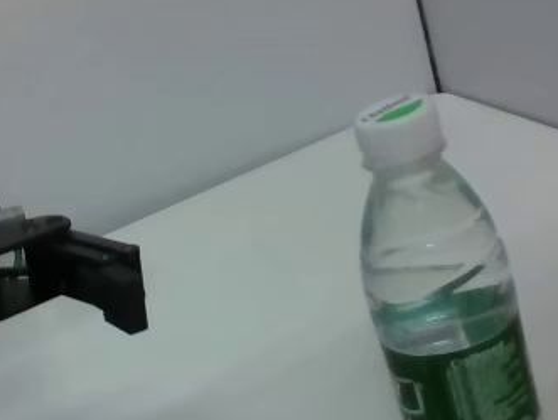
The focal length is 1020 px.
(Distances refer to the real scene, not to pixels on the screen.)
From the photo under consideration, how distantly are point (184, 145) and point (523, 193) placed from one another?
0.993ft

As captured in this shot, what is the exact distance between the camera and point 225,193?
34.07 inches

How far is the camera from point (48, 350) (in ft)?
2.283

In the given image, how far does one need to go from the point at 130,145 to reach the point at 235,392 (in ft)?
1.110

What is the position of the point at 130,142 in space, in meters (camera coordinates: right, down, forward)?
(-0.125, -0.057, 0.858)

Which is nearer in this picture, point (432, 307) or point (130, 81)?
point (432, 307)

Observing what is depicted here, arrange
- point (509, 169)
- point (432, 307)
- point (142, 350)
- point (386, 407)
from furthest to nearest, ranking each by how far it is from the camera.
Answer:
point (509, 169) > point (142, 350) > point (386, 407) > point (432, 307)

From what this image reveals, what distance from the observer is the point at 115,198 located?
871mm

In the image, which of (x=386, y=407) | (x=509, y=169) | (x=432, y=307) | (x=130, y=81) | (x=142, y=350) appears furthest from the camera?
(x=130, y=81)

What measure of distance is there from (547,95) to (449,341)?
0.416 metres

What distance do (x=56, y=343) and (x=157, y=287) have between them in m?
0.084

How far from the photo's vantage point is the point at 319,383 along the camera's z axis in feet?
1.841

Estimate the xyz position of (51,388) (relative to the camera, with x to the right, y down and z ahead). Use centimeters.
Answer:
(-14.6, 11.5, 64.4)

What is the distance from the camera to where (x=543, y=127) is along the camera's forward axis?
31.08 inches

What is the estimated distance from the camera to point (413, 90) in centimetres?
92.8

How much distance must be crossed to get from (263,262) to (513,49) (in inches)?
10.00

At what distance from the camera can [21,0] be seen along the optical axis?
0.793 m

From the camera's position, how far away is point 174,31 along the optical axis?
33.03 inches

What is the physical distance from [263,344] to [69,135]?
0.310 metres

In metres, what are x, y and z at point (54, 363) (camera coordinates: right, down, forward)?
(-0.151, 0.103, 0.675)

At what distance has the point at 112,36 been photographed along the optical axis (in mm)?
824

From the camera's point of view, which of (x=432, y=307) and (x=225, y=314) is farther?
(x=225, y=314)

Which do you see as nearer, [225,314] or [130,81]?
[225,314]
